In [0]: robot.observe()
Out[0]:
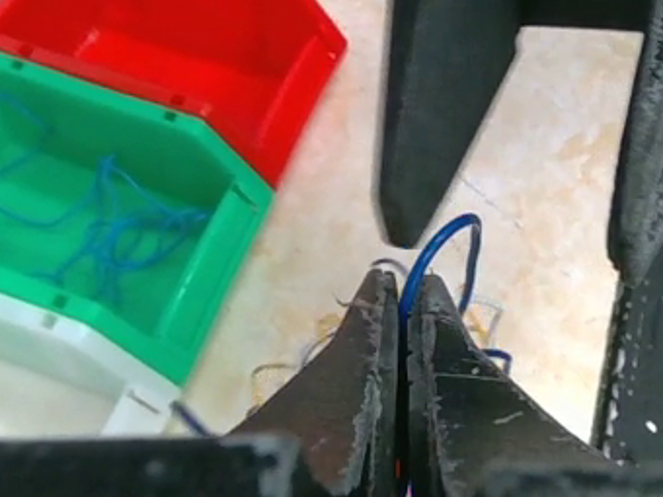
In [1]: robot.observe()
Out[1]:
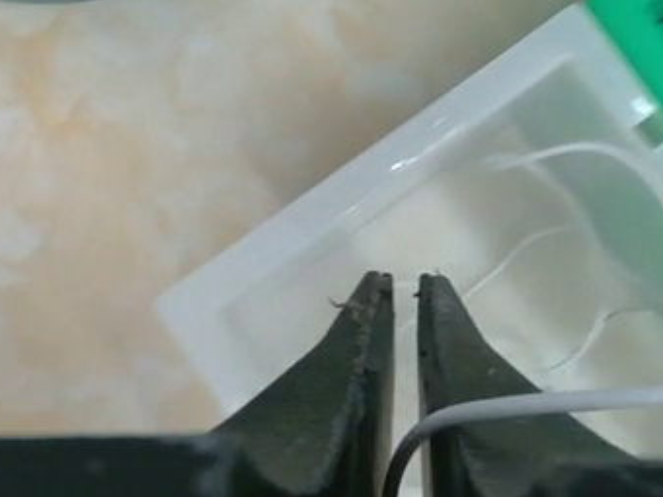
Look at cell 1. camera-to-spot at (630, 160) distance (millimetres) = 188
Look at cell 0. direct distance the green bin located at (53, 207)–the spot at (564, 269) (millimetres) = 303
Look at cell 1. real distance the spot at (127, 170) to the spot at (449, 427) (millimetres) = 208
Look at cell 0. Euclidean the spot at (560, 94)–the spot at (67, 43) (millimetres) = 325
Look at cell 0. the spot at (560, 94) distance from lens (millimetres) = 556
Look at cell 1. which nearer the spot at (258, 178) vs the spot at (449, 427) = spot at (449, 427)
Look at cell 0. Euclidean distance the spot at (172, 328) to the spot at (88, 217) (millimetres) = 113
